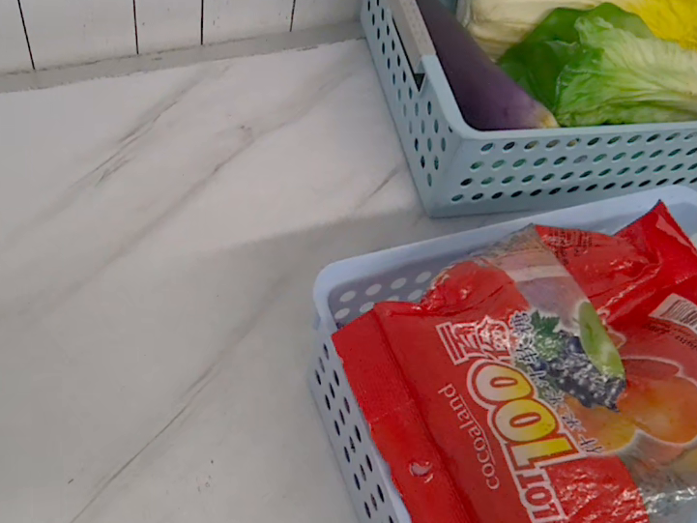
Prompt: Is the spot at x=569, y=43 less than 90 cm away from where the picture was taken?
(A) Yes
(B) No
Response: A

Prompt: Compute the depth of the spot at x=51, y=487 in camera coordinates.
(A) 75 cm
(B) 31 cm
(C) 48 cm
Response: B

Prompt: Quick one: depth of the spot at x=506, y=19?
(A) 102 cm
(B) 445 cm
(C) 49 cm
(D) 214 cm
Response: C

